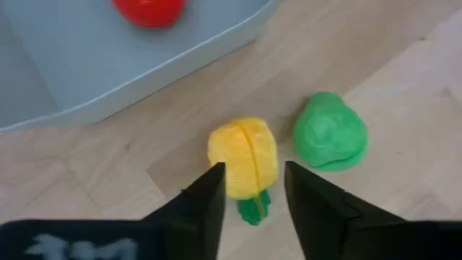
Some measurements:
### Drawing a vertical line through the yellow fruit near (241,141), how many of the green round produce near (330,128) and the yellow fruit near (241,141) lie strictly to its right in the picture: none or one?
one

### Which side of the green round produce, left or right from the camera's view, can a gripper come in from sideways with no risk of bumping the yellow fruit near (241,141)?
right

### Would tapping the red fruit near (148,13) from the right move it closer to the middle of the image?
no

